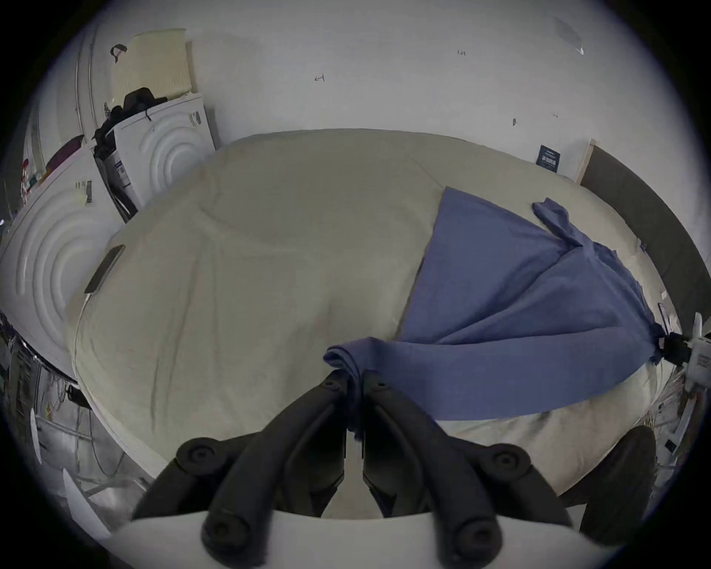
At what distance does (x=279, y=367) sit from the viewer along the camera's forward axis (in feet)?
0.523

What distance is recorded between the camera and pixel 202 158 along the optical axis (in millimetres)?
748

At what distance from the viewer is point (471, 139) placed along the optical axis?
2.615 ft

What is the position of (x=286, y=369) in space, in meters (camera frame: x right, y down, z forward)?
(-0.058, 0.069, 0.159)

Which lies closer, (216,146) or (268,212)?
(268,212)

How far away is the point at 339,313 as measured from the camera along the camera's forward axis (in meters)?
0.190

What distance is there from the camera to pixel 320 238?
25.2cm

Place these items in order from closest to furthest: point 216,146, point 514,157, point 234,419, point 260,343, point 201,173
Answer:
1. point 234,419
2. point 260,343
3. point 201,173
4. point 514,157
5. point 216,146

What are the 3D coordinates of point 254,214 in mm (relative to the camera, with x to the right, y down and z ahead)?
(-159, -111, 294)

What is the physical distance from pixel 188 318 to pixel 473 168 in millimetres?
678

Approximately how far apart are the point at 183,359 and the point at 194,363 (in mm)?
19

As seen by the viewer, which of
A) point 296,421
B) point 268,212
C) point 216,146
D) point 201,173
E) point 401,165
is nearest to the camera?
point 296,421

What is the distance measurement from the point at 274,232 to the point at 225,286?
0.317ft

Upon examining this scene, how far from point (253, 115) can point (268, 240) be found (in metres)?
1.089

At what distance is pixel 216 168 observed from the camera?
0.490 m

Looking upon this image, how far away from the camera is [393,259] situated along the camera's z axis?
0.748 ft

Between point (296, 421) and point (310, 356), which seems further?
point (310, 356)

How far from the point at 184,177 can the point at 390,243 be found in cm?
74.5

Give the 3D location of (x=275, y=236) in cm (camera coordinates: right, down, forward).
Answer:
(-10.4, -6.3, 25.6)

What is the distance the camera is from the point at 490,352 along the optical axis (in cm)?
15.3

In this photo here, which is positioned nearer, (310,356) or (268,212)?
(310,356)

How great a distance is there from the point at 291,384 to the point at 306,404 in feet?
0.292

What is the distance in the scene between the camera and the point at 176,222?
12.03 inches
